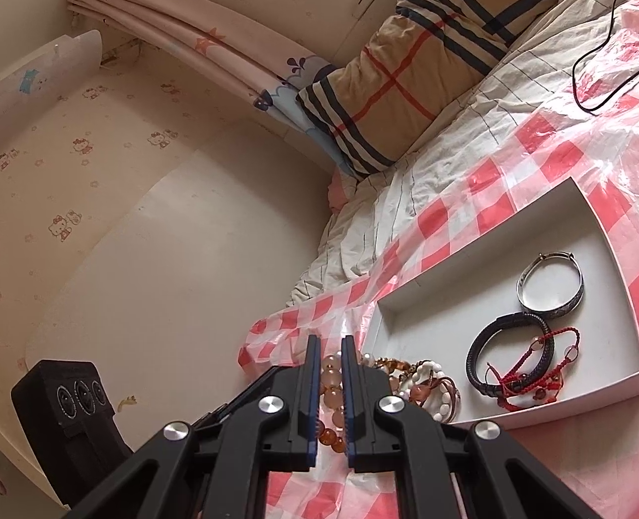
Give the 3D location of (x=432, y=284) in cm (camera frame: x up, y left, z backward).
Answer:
(-2.8, -13.1, -34.0)

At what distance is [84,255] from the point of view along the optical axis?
75.7 cm

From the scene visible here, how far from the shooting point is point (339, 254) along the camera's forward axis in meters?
0.847

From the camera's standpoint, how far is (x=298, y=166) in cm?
130.6

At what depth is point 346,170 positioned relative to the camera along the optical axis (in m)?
1.038

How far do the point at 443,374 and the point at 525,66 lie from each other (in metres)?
0.633

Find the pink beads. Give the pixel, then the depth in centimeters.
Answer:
(332, 380), 10.9 centimeters

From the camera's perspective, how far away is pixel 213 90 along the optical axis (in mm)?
1233

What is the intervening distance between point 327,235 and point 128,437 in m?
0.931

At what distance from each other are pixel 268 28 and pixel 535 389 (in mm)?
1261

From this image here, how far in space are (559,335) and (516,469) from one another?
17.5 centimetres

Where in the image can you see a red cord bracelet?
(540,368)

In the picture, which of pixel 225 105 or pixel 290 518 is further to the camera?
pixel 225 105

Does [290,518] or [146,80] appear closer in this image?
[290,518]

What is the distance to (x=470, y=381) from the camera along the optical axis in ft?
0.679

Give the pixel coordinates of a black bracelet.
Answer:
(508, 351)

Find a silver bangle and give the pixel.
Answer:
(550,286)

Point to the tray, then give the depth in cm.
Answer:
(478,256), 28.6 cm

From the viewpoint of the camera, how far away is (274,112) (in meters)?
0.987

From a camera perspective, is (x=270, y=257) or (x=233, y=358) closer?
(x=233, y=358)

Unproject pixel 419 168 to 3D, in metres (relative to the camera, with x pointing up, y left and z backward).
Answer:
(0.234, -0.252, -0.724)

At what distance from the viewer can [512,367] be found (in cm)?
19.1
